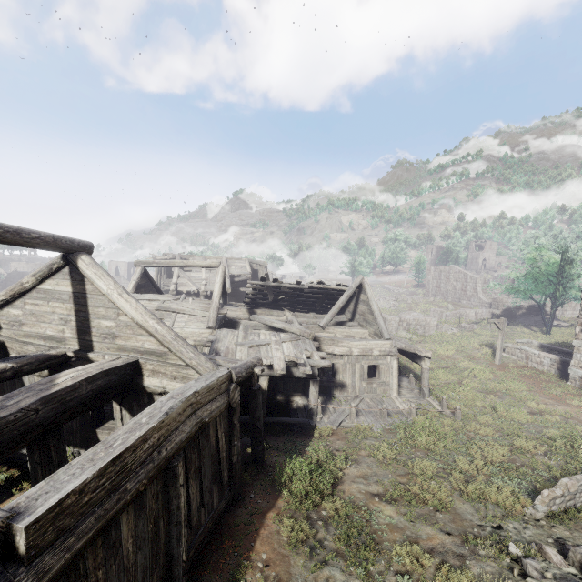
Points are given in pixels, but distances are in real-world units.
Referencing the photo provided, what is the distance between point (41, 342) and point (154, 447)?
5941 mm

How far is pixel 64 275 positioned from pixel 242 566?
792 centimetres

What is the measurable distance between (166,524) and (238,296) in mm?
28212

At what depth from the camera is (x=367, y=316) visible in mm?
18156

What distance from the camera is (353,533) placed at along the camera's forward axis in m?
6.60

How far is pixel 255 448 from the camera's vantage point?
30.5 ft

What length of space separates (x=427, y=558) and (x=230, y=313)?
1675 cm

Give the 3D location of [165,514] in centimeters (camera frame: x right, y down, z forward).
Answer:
(-201, 357, 465)

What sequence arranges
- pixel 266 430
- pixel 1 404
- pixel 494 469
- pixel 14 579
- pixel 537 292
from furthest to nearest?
pixel 537 292, pixel 266 430, pixel 494 469, pixel 1 404, pixel 14 579

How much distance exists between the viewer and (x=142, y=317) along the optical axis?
7.03m

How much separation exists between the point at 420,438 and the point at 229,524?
7675 millimetres

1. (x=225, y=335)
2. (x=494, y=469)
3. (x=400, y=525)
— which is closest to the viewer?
(x=400, y=525)

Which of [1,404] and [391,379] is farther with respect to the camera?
[391,379]

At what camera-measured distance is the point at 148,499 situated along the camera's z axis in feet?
13.9

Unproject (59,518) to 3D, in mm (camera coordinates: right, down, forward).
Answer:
(-2339, 2303, 2941)

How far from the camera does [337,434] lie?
1218cm

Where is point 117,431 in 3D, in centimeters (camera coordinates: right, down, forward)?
(-242, 196, 406)

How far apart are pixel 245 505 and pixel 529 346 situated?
85.6 ft

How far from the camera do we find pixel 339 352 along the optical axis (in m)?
15.0

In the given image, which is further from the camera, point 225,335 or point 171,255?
point 171,255

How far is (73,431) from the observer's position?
7965mm

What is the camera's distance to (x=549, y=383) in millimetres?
18188
